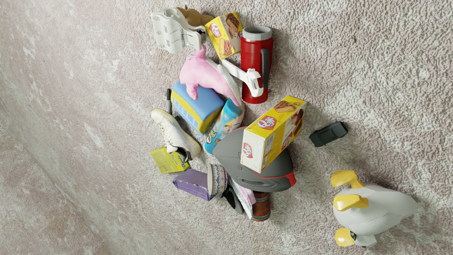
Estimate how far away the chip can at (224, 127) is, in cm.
108.0
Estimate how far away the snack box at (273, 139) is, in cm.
85.3
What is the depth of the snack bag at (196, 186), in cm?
128.8
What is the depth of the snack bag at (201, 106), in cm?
111.8
